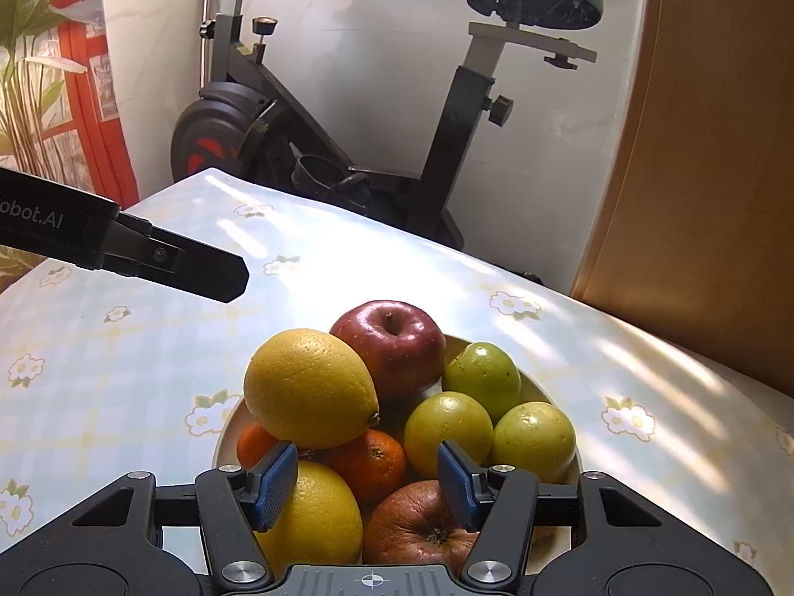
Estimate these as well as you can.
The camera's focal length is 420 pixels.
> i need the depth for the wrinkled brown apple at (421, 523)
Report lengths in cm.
15 centimetres
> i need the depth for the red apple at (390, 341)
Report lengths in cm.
22 centimetres
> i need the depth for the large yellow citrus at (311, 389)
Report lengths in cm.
18 centimetres
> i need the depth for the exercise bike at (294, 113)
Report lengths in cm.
77 centimetres
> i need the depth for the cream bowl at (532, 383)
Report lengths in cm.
24 centimetres
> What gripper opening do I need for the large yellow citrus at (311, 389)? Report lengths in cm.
6 centimetres
